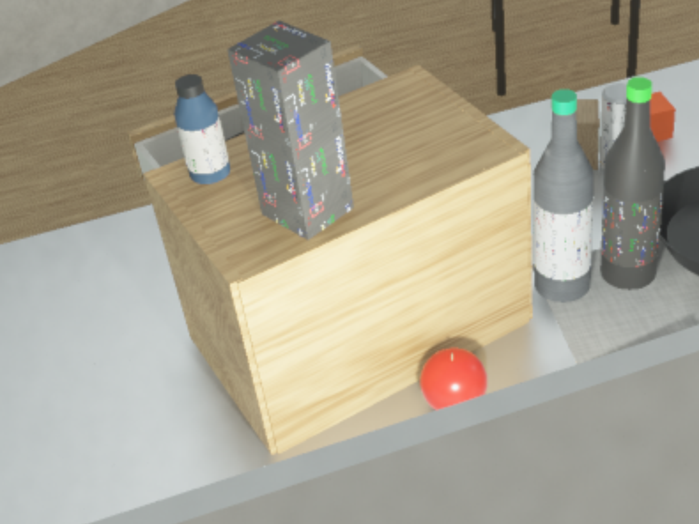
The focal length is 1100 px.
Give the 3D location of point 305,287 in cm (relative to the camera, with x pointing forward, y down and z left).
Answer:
(119.8, 2.8, 4.8)

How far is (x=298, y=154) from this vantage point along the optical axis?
111.8 cm

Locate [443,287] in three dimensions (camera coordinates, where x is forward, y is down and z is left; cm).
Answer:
(131.4, 3.1, -11.2)

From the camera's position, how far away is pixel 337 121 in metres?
1.140

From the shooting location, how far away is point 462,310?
1356mm

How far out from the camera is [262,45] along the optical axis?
109.0 centimetres

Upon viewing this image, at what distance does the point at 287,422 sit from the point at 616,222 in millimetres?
487

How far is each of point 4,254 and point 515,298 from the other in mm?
778

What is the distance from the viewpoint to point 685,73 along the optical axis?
6.048 feet

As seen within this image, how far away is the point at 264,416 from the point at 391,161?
1.076ft

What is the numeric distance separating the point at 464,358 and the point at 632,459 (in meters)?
0.573

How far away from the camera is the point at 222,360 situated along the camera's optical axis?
4.449 ft

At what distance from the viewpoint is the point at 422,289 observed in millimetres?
1296

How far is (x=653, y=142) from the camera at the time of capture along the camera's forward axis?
1.335 meters

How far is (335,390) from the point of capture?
1314mm

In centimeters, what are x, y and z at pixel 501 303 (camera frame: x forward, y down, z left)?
(138.8, 5.3, -19.3)
